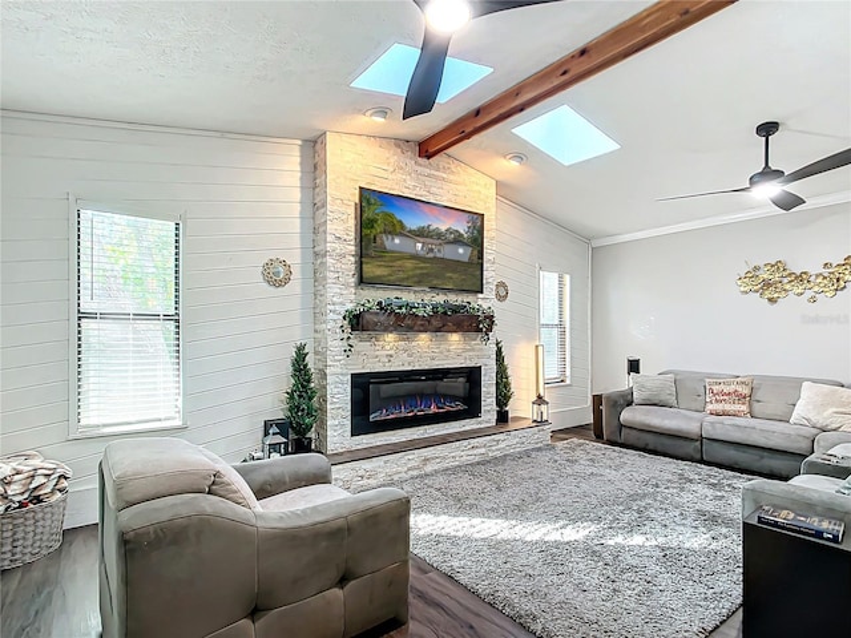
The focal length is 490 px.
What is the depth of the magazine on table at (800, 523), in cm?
202.5
